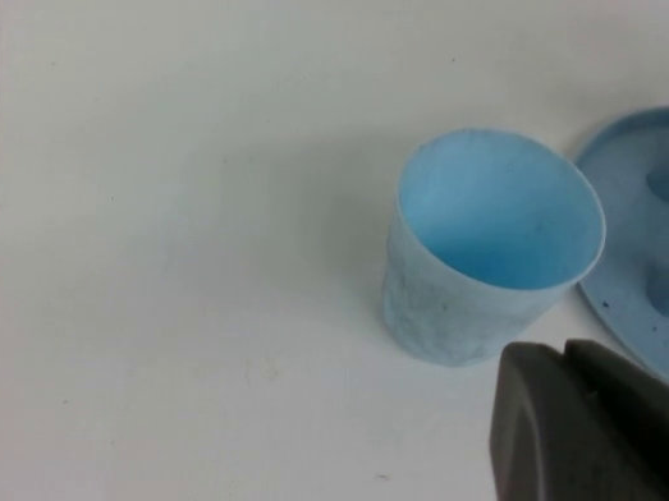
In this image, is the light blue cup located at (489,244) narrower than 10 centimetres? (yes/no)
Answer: yes
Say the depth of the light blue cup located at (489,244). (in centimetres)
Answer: 35.6 centimetres
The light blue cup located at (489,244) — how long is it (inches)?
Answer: 4.3 inches
